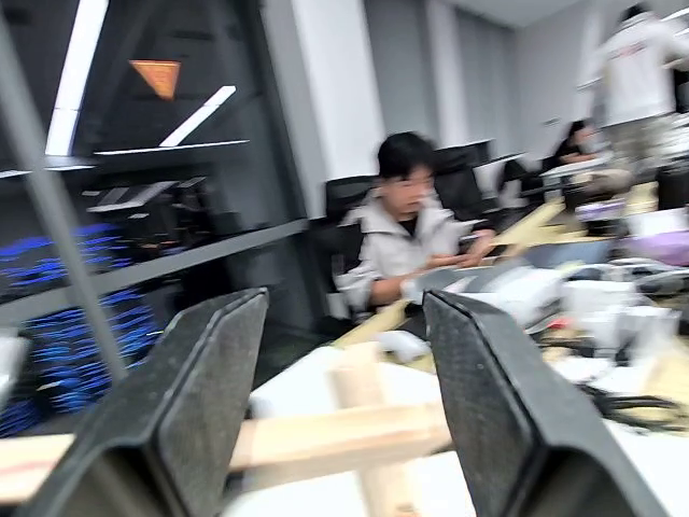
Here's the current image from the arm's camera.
camera distance difference the point at [528, 322] vs the point at [589, 394] - 6.1in
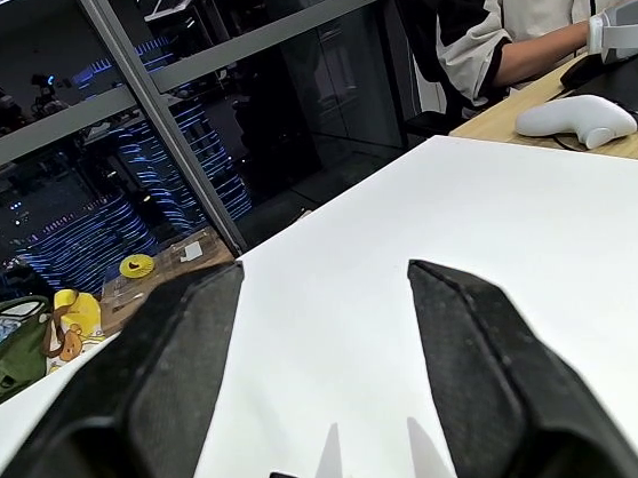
camera distance difference the point at [150, 93] vs the point at [355, 428] - 36.4in
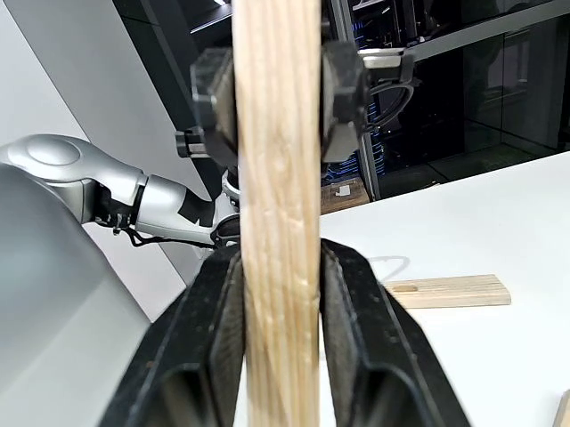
camera distance difference the point at [400, 264] vs the point at [466, 274] - 2.2in
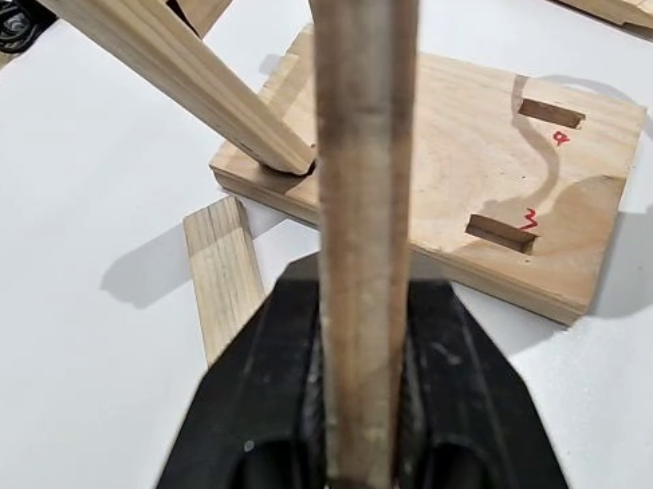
camera distance difference the point at [27, 358] vs the point at [472, 233] - 1.8in
